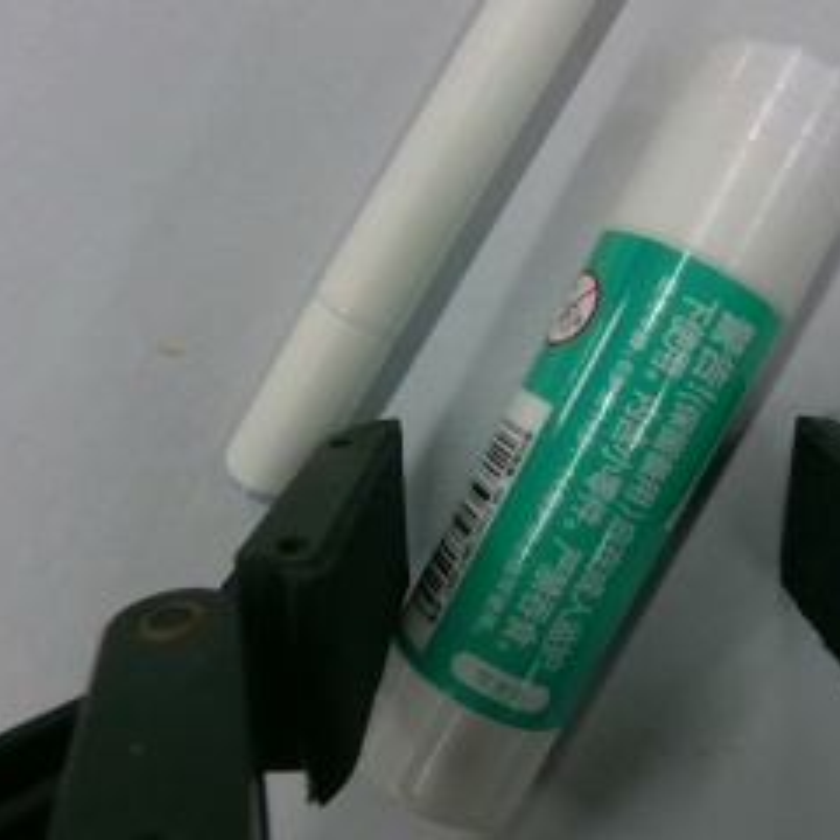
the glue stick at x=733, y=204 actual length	0.096 m
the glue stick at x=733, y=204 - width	0.023 m
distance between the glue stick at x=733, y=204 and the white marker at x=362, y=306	0.050 m
